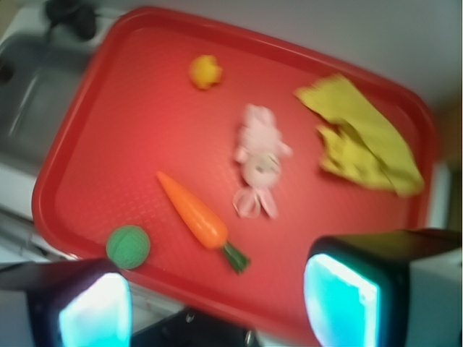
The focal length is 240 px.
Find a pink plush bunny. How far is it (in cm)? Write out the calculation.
Location: (261, 147)
Opposite edges: (250, 217), (272, 112)
Span in pixels = √((272 - 250)² + (217 - 112)²) = 107 px
Actual span ≈ 10.8 cm
Distance = focal length × actual span / span in pixels = 240 × 10.8 / 107 = 24.2 cm
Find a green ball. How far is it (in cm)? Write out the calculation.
Location: (127, 246)
Opposite edges: (114, 232), (143, 261)
Span in pixels = √((143 - 114)² + (261 - 232)²) = 41 px
Actual span ≈ 3.9 cm
Distance = focal length × actual span / span in pixels = 240 × 3.9 / 41 = 22.8 cm
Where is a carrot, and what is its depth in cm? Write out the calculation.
Location: (203, 222)
Opposite edges: (158, 178), (246, 266)
Span in pixels = √((246 - 158)² + (266 - 178)²) = 124 px
Actual span ≈ 12.5 cm
Distance = focal length × actual span / span in pixels = 240 × 12.5 / 124 = 24.2 cm
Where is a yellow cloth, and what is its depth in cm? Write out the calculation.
Location: (367, 153)
Opposite edges: (331, 76), (378, 189)
Span in pixels = √((378 - 331)² + (189 - 76)²) = 122 px
Actual span ≈ 13.9 cm
Distance = focal length × actual span / span in pixels = 240 × 13.9 / 122 = 27.3 cm
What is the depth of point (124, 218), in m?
0.249
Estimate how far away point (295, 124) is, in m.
0.267
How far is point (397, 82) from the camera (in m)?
0.263
